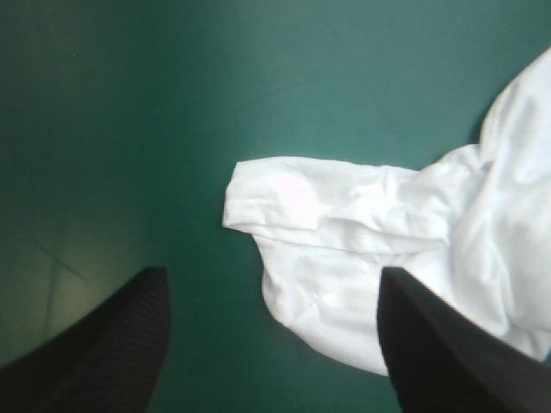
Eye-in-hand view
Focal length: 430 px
Please determine how far apart the point at (384, 198) and the sleeve located at (301, 200) are. Tell me briefly.
My estimate is 65 mm.
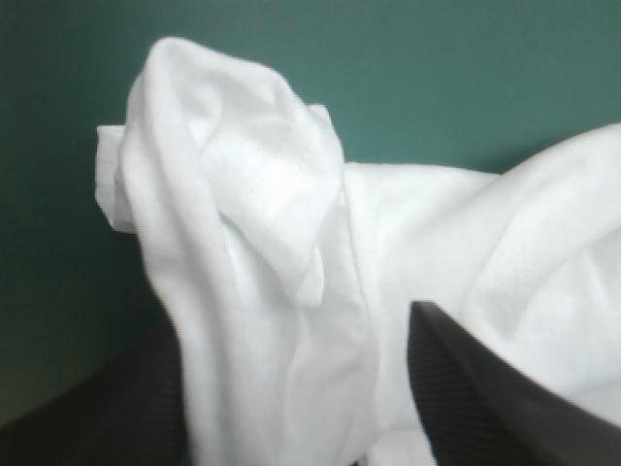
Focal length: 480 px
Please determine how far apart the point at (322, 56) and the point at (527, 421) are. Tell me briefly.
My estimate is 164 mm.
